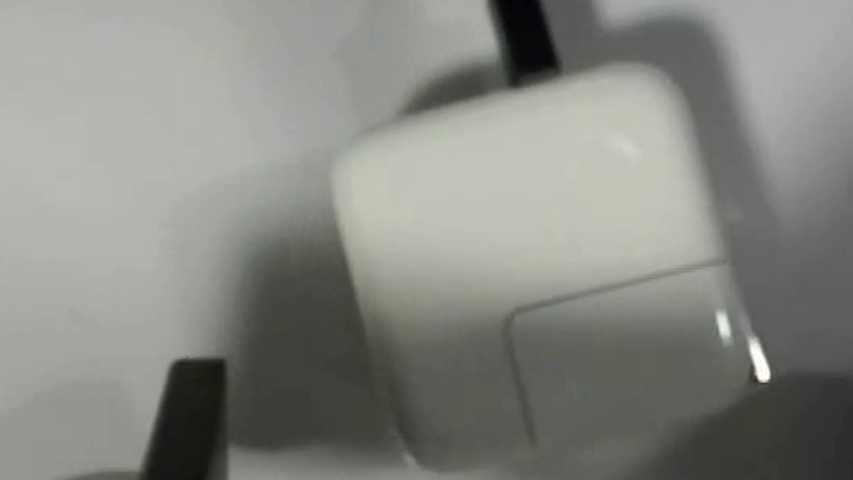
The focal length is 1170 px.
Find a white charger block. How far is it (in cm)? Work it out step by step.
Position in the image: (560, 335)
Endpoints: (362, 317), (718, 224)
Apparent size = √((718 - 362)² + (317 - 224)²) = 368 px
Real size ≈ 4.5 cm
Distance from the camera = focal length · real size / apparent size = 1170 · 4.5 / 368 = 14.3 cm
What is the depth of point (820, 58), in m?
0.17
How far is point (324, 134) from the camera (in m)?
0.17
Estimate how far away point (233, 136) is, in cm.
17.6
